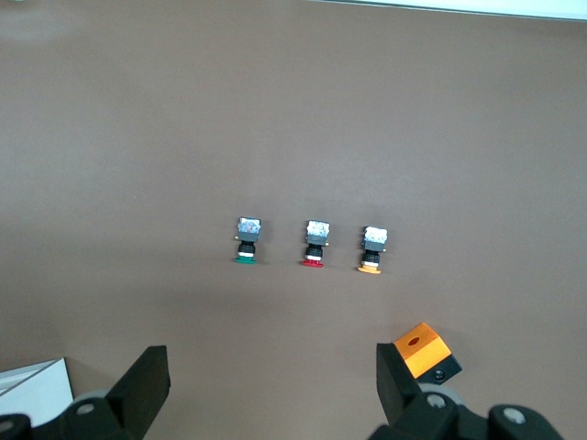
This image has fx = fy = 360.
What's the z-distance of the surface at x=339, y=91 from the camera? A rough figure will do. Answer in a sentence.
The camera is separated from the surface at x=339, y=91 by 61 centimetres.
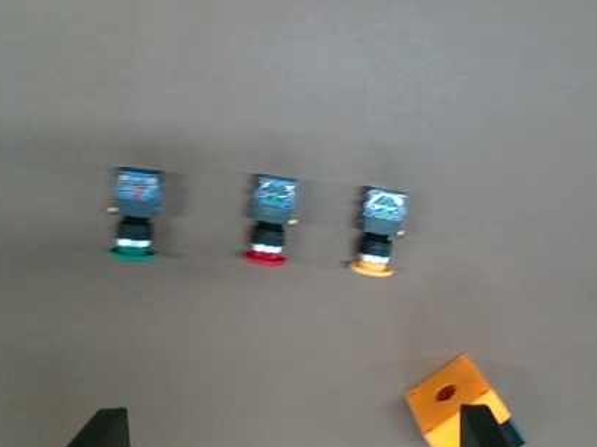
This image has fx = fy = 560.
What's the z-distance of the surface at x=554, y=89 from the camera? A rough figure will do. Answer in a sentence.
The camera is separated from the surface at x=554, y=89 by 50 centimetres.
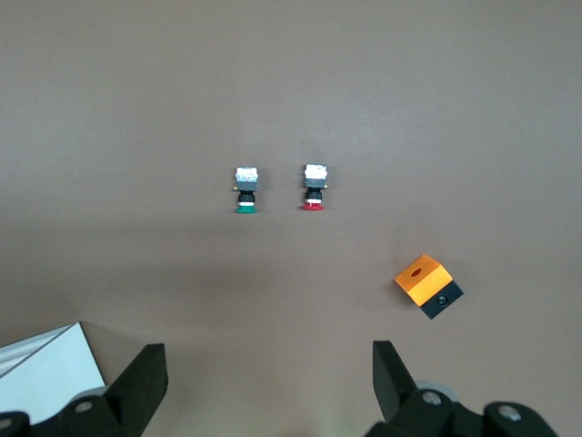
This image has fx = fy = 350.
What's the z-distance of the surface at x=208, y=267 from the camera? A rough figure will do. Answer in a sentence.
The camera is separated from the surface at x=208, y=267 by 64 centimetres.
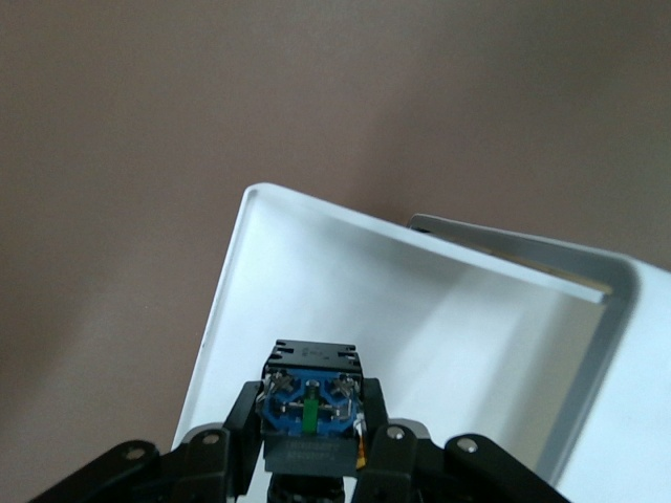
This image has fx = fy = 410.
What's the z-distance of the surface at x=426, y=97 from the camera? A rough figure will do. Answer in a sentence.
The camera is separated from the surface at x=426, y=97 by 40 centimetres.
